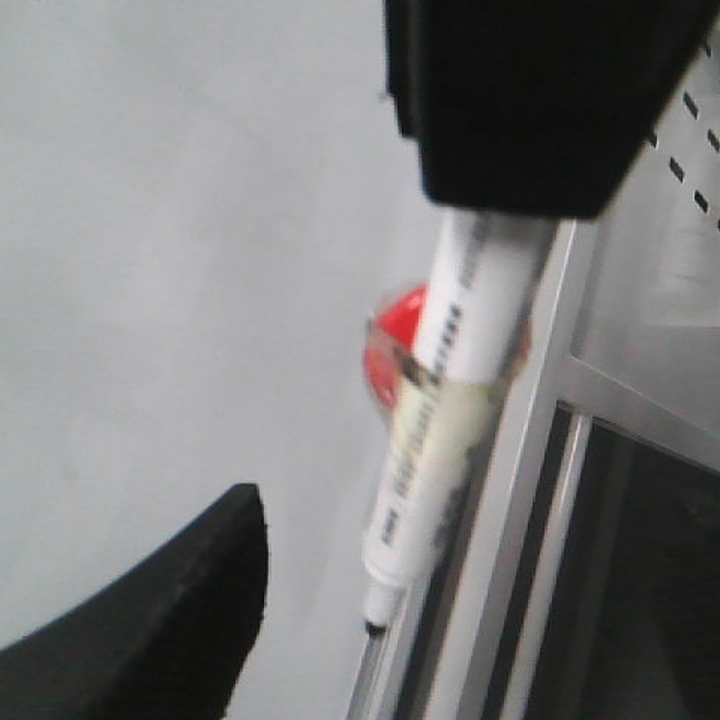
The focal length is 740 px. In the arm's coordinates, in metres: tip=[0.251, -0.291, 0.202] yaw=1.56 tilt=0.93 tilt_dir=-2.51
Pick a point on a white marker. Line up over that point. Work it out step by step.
White marker: at (491, 254)
Going straight down, the gripper lands at: (461, 540)
Error right in the image ≈ 0.026 m
Error up in the image ≈ 0.031 m
Image right, in the arm's axes = (cos(yaw), sin(yaw)) = (cos(1.56), sin(1.56)) = (0.011, 1.000)
Image up, in the arm's axes = (-sin(yaw), cos(yaw)) = (-1.000, 0.011)
Move = error right × image right + error up × image up = 0.026 × (0.011, 1.000) + 0.031 × (-1.000, 0.011) = (-0.031, 0.026) m
Target = tip + move = (0.251, -0.291) + (-0.031, 0.026) = (0.220, -0.265) m
Length of the move = √((-0.031)² + 0.026²) = 0.040 m
Lined up before the move (within 0.02 m)? 0.040 ≥ 0.02, so no
